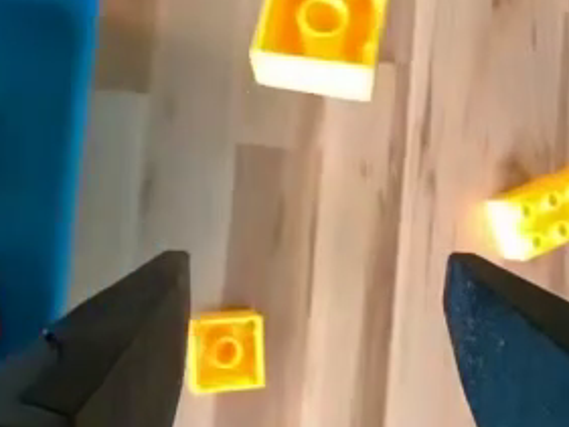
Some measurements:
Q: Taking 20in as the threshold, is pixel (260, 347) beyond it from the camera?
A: No
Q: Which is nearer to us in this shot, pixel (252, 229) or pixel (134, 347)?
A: Pixel (134, 347) is the nearer one.
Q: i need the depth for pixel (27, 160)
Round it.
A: 12in, roughly.
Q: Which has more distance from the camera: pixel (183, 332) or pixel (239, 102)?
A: It's pixel (239, 102).
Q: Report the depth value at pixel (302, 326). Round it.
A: Its depth is about 13in.
